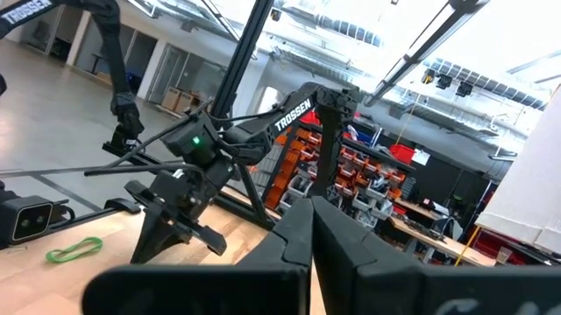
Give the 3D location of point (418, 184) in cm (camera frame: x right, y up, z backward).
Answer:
(177.3, -33.0, -366.4)

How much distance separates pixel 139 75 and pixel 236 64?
4.919 meters

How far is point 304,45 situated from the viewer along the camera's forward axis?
4.555 meters

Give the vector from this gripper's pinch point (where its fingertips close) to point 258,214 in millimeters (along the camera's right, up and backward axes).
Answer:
(-73, -128, -633)

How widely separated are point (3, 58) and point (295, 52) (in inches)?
176.86

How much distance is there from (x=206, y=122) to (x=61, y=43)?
19.624 ft

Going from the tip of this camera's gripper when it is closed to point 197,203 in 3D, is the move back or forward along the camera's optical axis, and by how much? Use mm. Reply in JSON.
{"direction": "forward", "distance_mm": 306}

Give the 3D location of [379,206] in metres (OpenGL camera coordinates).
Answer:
(0.738, -0.363, -2.130)

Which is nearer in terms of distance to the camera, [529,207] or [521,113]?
[529,207]

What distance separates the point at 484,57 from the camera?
3.401 m

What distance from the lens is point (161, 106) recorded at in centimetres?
494.3

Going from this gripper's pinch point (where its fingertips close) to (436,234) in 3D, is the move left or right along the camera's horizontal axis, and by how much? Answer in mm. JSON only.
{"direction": "right", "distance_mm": 1348}

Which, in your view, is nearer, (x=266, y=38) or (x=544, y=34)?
(x=544, y=34)

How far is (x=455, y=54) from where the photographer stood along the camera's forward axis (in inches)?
139.10

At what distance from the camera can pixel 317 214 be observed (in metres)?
0.087

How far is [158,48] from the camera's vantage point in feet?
15.930

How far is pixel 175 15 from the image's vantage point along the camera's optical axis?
15.764 ft

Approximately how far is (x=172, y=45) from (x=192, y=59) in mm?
422

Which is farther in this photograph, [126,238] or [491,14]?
[491,14]

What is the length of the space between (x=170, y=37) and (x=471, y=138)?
513.9cm

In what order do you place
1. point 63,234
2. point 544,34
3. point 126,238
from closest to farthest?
point 63,234 → point 126,238 → point 544,34

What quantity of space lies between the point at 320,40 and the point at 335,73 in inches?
22.47

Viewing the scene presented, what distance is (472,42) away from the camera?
325.2 cm

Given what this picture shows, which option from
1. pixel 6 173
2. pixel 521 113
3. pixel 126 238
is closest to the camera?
pixel 126 238

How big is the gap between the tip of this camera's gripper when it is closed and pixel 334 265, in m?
0.039

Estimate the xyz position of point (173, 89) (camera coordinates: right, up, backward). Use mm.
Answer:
(-1890, 1211, -4930)

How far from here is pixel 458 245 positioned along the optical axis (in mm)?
2390
